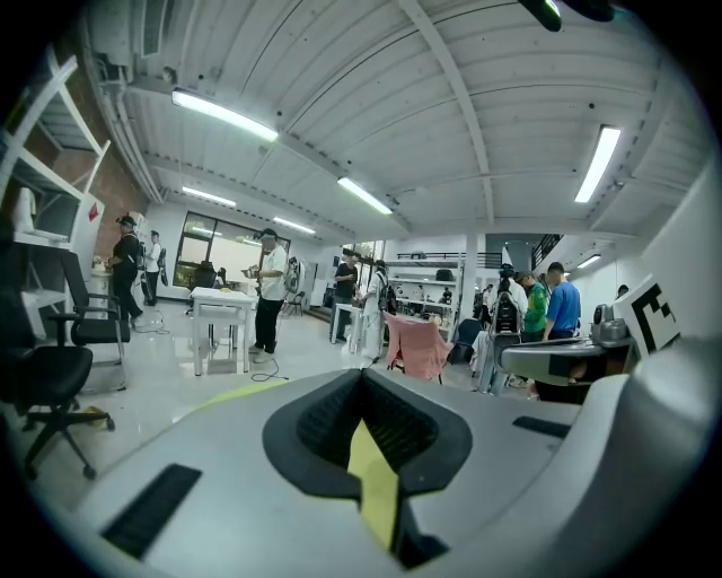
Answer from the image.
Depth-wise, of the spot at pixel column 447, row 151 and the spot at pixel column 508, row 195, the nearer is the spot at pixel column 447, row 151.
Straight-line distance, the spot at pixel column 221, row 358 to the spot at pixel column 447, row 151: 3.94 m.
Looking through the camera, the spot at pixel column 469, row 263 is about 3.33 m away.
Seen from the camera, of the spot at pixel column 458, row 186 and the spot at pixel column 221, row 358 the further one is the spot at pixel column 458, row 186.
The Euclidean distance from the spot at pixel column 458, row 186 to the spot at pixel column 508, row 195 measures 0.94 m.
From the lens, the spot at pixel column 395, row 195 is about 3.16 m away.
The distance from the spot at pixel column 469, row 263 to the spot at pixel column 408, row 136 is 2.79 m.
Looking through the camera, the spot at pixel column 408, row 136 is about 1.70 m away.
